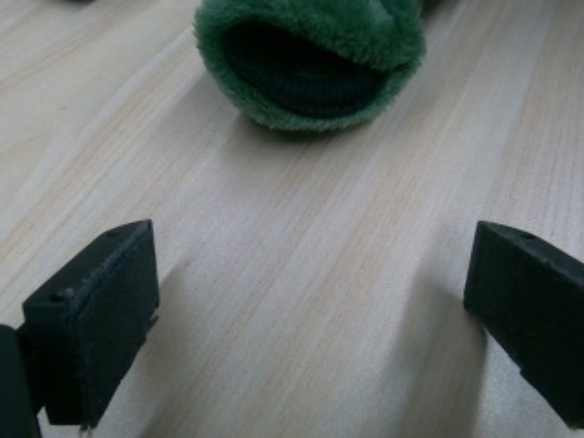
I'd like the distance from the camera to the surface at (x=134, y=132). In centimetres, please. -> about 12.8cm
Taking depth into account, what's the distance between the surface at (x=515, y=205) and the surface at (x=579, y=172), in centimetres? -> about 2.6cm
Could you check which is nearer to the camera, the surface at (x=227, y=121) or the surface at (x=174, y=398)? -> the surface at (x=174, y=398)
